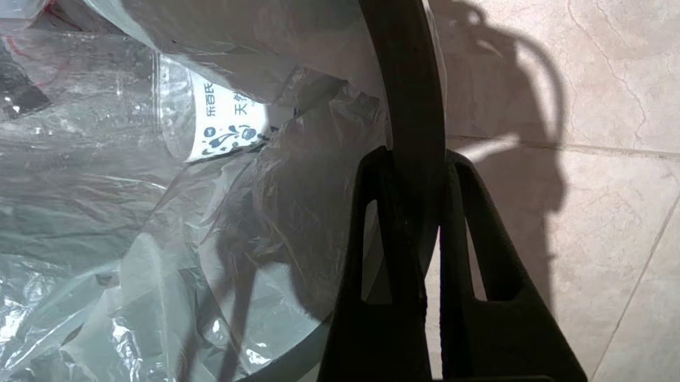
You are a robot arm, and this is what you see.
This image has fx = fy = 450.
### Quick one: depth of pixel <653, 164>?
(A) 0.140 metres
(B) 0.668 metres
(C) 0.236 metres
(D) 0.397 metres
(D)

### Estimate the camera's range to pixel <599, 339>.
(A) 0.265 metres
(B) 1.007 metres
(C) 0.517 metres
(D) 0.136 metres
(C)

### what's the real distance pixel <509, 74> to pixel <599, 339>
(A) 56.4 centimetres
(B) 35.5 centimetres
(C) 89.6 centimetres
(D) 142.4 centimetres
(B)

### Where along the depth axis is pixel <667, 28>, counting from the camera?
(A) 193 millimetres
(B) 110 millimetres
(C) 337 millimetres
(C)

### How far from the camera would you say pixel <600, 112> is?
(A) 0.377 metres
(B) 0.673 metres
(A)

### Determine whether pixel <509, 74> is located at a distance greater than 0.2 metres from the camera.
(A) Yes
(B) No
(A)

